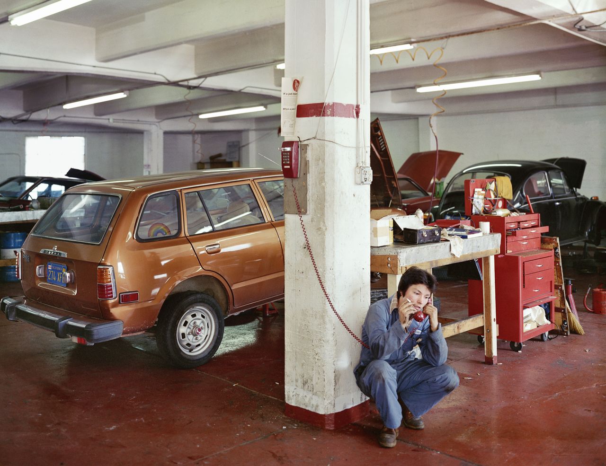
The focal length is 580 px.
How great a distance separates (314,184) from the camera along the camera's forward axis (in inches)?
151

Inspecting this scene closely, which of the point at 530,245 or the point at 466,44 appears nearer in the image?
the point at 530,245

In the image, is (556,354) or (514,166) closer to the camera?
(556,354)

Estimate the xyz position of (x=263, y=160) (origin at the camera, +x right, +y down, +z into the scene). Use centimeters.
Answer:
(-150, -275, 2203)

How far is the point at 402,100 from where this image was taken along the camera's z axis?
16859 mm

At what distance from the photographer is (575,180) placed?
1199cm

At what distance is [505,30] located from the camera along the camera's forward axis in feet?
34.3

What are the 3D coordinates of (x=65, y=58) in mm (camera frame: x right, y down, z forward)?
(-4192, -3070, 10211)

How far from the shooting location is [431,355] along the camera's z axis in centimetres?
378

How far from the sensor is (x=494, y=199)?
5668 millimetres

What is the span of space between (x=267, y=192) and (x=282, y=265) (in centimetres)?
77

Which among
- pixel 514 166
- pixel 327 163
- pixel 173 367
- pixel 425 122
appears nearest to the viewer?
pixel 327 163

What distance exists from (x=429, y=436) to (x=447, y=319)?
155cm

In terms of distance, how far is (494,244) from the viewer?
5.05 m

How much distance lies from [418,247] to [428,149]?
560 inches

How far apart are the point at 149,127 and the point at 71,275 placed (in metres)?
16.2

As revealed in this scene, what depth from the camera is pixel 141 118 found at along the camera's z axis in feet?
64.7

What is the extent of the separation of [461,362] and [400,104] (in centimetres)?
1308

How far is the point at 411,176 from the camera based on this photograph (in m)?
12.7

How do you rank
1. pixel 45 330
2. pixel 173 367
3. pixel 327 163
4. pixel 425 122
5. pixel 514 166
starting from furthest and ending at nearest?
pixel 425 122
pixel 514 166
pixel 45 330
pixel 173 367
pixel 327 163

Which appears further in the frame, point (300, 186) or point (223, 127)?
point (223, 127)

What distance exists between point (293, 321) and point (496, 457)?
1.53 meters

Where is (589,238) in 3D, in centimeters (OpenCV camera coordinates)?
(534, 10, 1080)
